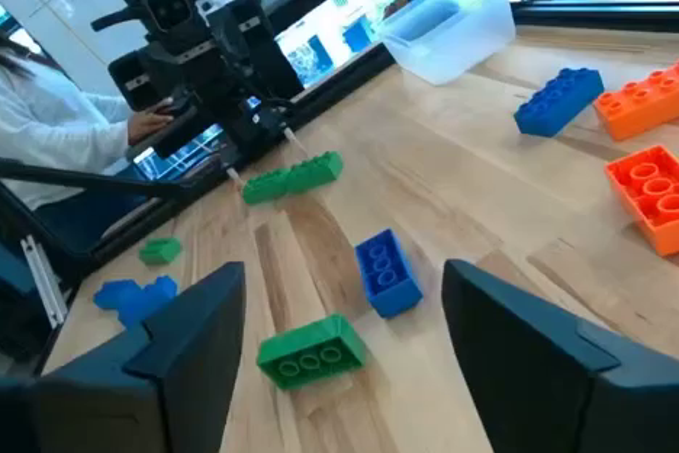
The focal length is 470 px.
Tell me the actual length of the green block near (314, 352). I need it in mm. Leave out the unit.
66
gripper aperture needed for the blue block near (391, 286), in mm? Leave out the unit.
34
